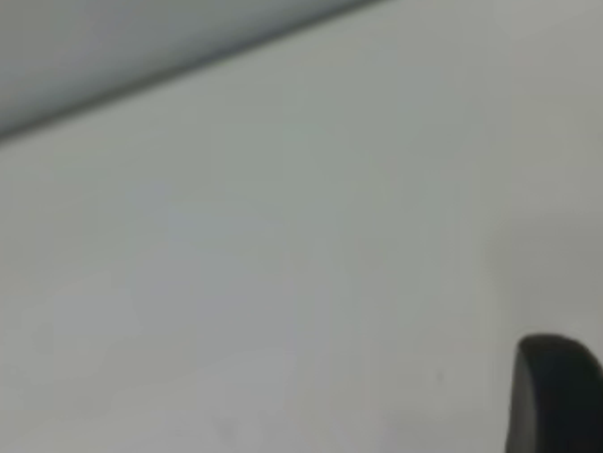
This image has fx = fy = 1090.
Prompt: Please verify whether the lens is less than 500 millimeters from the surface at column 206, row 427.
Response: yes

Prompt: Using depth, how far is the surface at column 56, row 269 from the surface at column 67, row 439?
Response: Close to 56 millimeters.

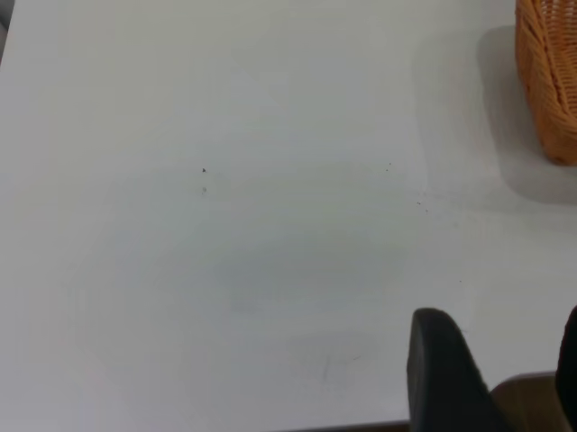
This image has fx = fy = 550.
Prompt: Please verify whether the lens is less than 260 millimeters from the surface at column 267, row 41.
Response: no

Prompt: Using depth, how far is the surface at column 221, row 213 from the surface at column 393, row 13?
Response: Close to 285 millimeters.

